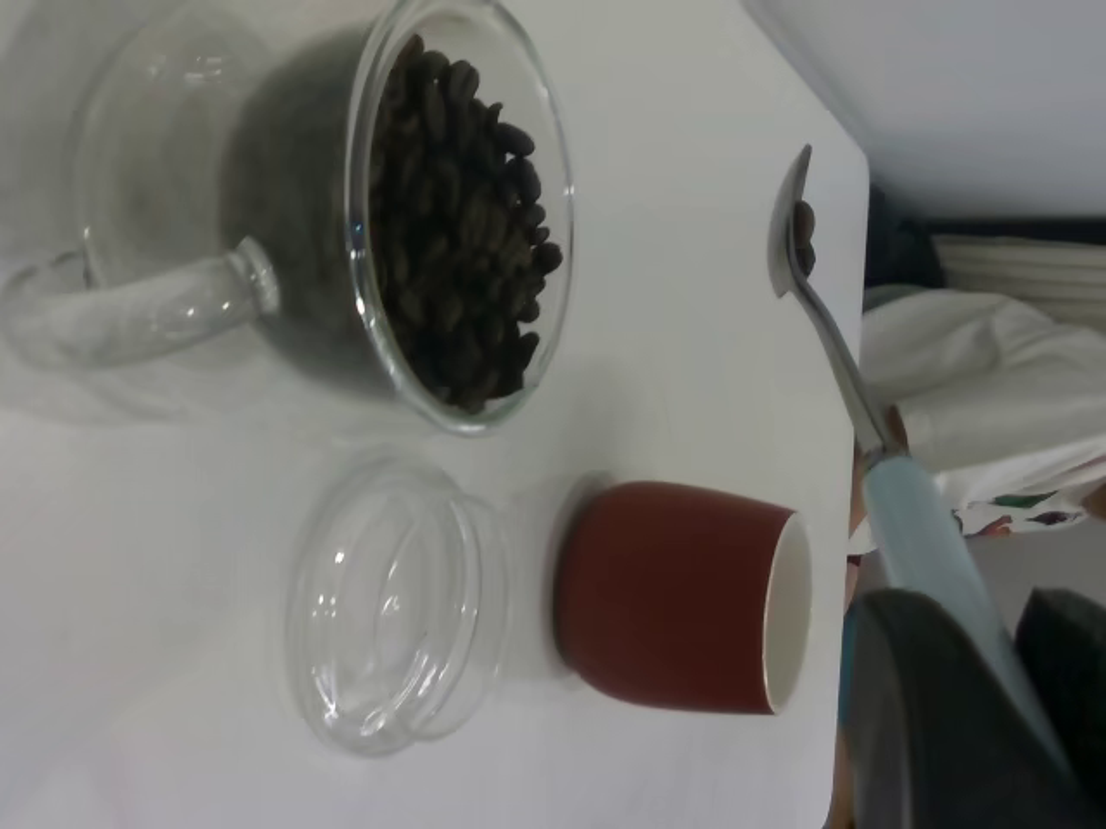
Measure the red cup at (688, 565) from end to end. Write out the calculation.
Physical size ≈ 8.7 cm
Edge pixels: (668, 706), (699, 489)
Size in the image = √((699 - 668)² + (706 - 489)²) = 219 px
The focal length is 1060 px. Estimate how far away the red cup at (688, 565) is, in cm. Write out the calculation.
Distance from the camera = focal length · physical size / size in the image = 1060 · 8.7 / 219 = 42.1 cm
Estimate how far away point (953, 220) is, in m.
1.113
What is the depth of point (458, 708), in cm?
36.7
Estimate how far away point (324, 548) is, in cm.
29.8
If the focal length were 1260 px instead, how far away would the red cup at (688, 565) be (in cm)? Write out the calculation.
Distance from the camera = focal length · physical size / size in the image = 1260 · 8.7 / 219 = 50.1 cm
